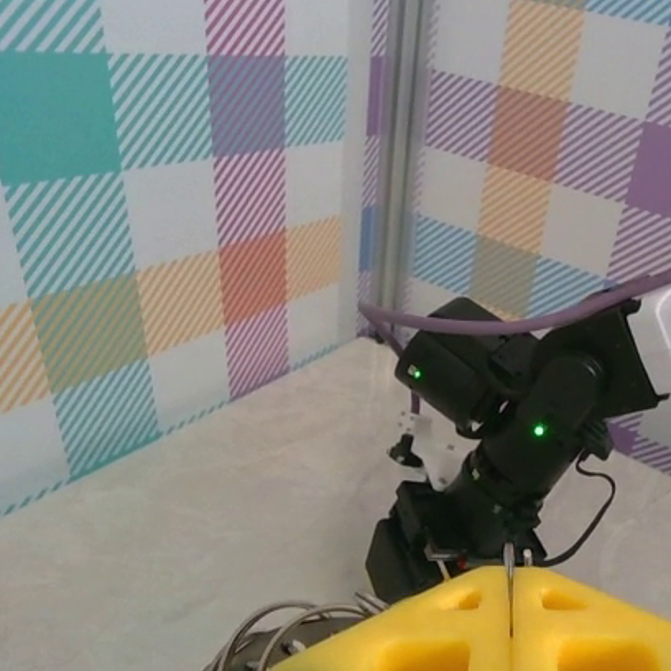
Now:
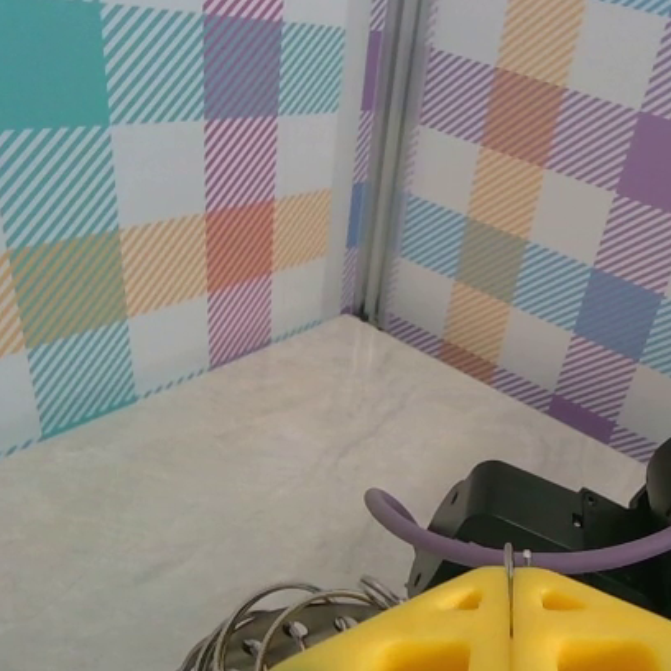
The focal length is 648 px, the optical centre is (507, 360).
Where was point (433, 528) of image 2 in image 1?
moved
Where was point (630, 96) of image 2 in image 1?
[634, 106]
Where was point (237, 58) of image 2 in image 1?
[242, 95]
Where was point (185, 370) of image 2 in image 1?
[206, 403]
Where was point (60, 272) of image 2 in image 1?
[80, 317]
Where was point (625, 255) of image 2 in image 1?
[637, 266]
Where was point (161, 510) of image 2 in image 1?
[189, 547]
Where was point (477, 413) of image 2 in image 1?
hidden
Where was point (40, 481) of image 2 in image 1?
[70, 523]
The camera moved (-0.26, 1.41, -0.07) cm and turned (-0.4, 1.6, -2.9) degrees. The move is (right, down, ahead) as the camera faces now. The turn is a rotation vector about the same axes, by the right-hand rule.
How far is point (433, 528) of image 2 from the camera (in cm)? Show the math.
In image 1: it moved, so can't triangulate
Depth ≈ 29.7 cm
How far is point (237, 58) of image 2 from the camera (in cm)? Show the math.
In image 1: (242, 95)
Lens distortion: small
Corrected for the turn = (242, 95) rotated by (0.4, -1.6, 2.9) degrees = (234, 73)
Disparity in y = 73 − 58 = 15 px
Pixels from centre = 73 − 360 = -287 px
Depth = (focal length × move down − pixels from centre × move ahead) / disparity = (648 × 1.41 − (-287) × (-0.07)) / 15 = (913.68 − 20.09) / 15 = 893.59 / 15 = 59.6 cm
